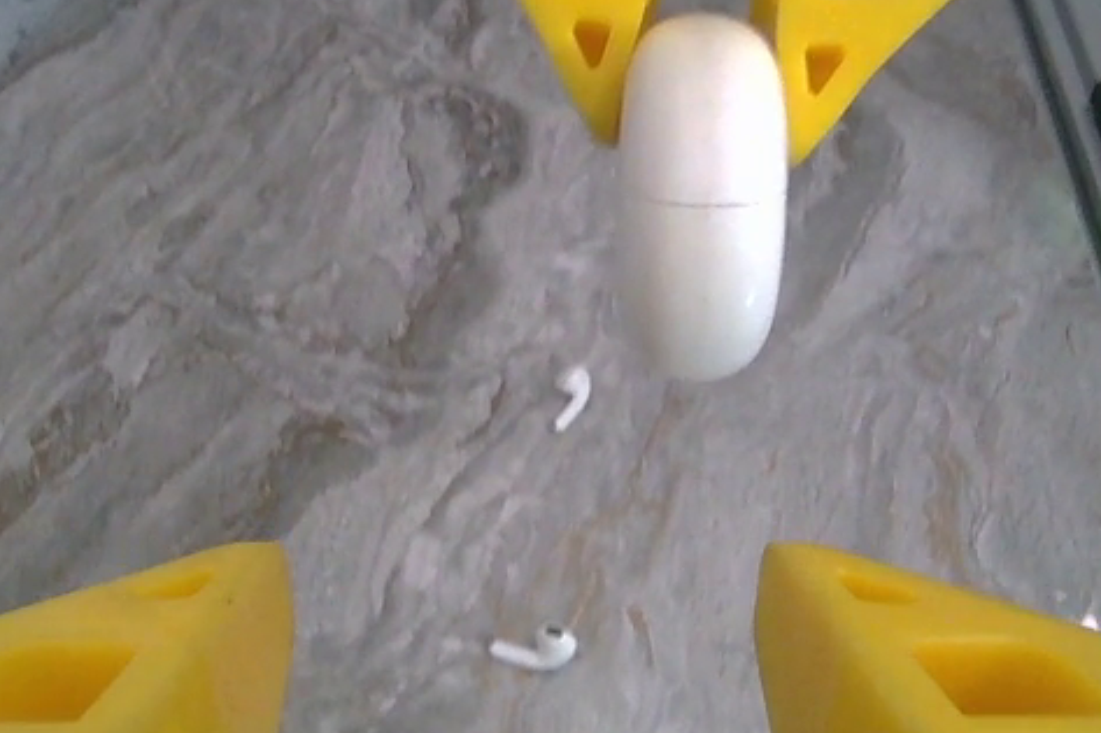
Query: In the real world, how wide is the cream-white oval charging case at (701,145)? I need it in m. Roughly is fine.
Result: 0.02 m
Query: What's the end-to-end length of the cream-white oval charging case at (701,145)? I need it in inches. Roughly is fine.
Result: 2 in
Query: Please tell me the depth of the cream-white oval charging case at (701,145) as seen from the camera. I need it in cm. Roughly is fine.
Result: 10 cm
